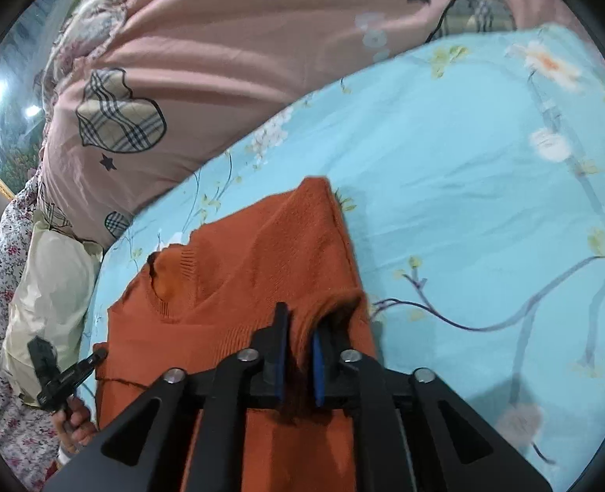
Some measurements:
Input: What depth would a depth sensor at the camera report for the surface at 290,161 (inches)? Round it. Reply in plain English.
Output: The surface at 290,161 is at a depth of 10 inches.
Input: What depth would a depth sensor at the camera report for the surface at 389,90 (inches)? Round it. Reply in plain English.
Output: The surface at 389,90 is at a depth of 8 inches.
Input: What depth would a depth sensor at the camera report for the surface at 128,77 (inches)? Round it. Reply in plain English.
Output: The surface at 128,77 is at a depth of 9 inches.
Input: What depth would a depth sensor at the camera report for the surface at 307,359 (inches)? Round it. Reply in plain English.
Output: The surface at 307,359 is at a depth of 3 inches.
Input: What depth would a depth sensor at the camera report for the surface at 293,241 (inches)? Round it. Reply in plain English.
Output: The surface at 293,241 is at a depth of 6 inches.
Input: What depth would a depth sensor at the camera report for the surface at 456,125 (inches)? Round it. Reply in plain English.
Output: The surface at 456,125 is at a depth of 6 inches.
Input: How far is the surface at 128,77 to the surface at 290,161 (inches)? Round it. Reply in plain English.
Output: The distance of the surface at 128,77 from the surface at 290,161 is about 12 inches.
